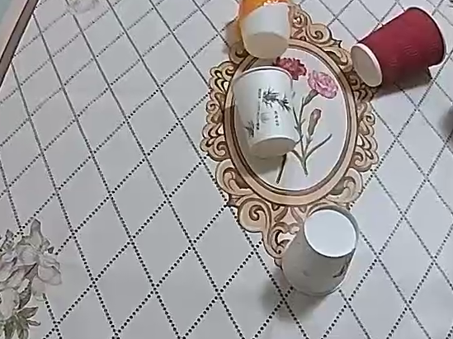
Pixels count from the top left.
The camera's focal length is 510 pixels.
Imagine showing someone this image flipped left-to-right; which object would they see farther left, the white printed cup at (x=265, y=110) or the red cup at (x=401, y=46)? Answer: the red cup
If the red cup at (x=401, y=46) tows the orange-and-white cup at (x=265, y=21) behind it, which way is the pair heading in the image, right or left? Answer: right
